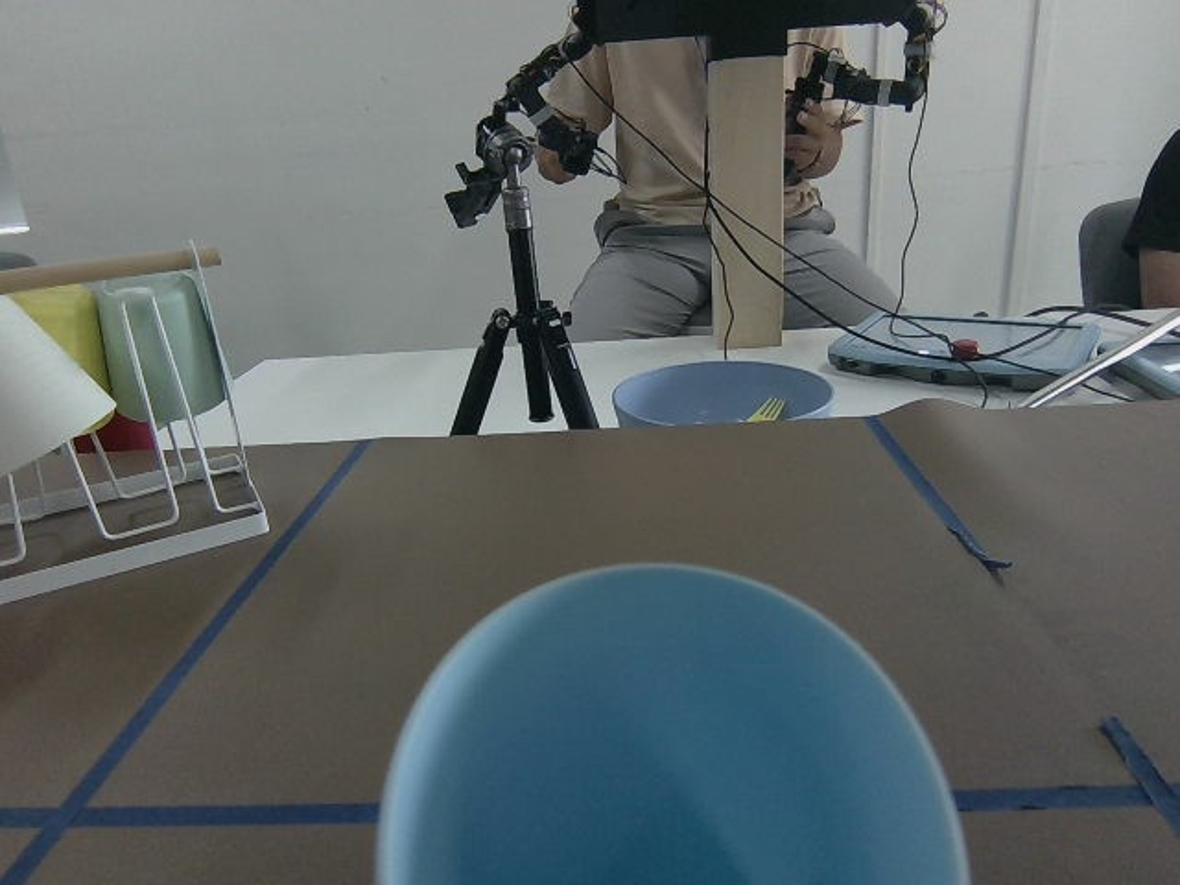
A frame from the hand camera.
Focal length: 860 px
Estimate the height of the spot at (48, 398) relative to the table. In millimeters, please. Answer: About 112 millimeters
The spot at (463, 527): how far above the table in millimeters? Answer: About 0 millimeters
